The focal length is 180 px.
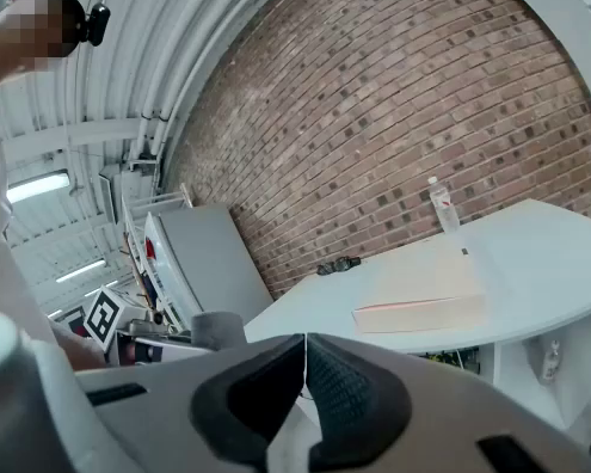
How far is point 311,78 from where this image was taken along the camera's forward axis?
30.26 inches

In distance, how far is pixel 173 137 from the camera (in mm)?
1739

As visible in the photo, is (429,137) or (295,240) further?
(295,240)

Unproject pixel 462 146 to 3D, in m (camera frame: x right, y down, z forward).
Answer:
(0.653, -0.366, 0.509)

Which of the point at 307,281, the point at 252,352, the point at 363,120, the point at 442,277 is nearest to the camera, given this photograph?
the point at 252,352

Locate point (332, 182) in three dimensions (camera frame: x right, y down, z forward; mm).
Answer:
(187, -278, 888)

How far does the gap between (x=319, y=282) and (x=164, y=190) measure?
8.572 ft

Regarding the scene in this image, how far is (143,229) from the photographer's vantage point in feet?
4.339

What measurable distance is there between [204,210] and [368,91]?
121.4cm

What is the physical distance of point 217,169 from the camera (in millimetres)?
1400

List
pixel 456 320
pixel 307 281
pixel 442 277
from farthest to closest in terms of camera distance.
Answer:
pixel 307 281 → pixel 442 277 → pixel 456 320

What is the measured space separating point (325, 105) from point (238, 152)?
2.305 feet

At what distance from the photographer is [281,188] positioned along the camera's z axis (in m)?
1.084

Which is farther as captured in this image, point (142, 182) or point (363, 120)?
point (142, 182)

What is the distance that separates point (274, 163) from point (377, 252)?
0.790 m

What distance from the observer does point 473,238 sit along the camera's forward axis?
1.420 ft

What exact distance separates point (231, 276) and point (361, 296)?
917 millimetres

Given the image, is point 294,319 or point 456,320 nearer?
point 456,320

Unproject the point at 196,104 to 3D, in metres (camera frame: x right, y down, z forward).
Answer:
(-0.914, -1.207, 1.345)

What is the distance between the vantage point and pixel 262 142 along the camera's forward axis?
1069 mm

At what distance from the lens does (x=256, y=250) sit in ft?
4.533

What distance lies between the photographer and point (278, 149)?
1017mm

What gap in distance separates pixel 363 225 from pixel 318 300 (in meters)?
0.435
